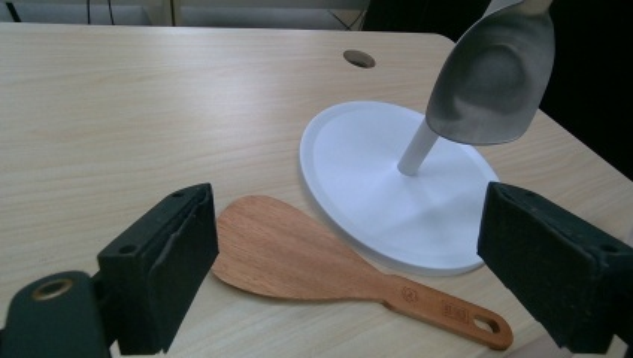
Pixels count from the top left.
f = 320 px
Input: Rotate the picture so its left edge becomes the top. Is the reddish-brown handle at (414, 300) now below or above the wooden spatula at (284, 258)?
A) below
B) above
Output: A)
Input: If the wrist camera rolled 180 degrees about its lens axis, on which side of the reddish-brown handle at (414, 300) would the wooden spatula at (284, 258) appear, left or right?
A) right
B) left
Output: A)
